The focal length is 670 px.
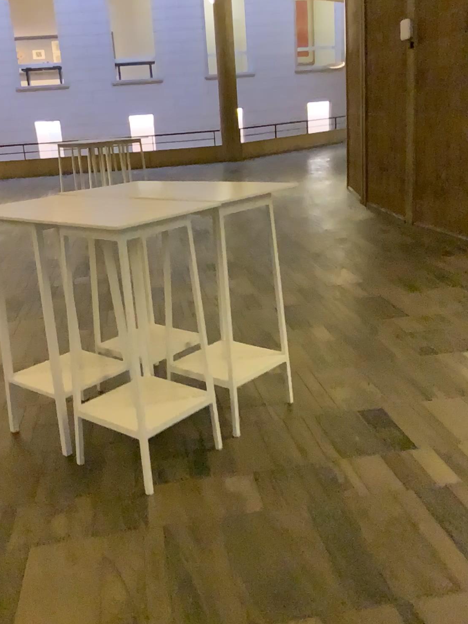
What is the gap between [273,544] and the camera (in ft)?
8.16

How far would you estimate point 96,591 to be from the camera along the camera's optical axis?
7.56 feet

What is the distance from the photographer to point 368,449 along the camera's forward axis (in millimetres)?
3127

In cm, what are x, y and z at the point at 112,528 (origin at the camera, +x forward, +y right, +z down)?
(264, -48, 85)

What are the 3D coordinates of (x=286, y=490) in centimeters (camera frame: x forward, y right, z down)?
(283, 22, 75)

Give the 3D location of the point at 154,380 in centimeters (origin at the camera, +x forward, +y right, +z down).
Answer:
(329, -39, 33)

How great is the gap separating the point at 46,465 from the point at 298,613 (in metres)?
1.49

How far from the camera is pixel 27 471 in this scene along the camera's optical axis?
3.10 meters

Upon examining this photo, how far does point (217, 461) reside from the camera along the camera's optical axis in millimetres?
3099

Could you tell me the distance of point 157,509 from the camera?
2748 millimetres

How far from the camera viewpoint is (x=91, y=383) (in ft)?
11.1

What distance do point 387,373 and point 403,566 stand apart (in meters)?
1.72

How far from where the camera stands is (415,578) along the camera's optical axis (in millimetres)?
2275

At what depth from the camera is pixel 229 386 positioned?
3287mm
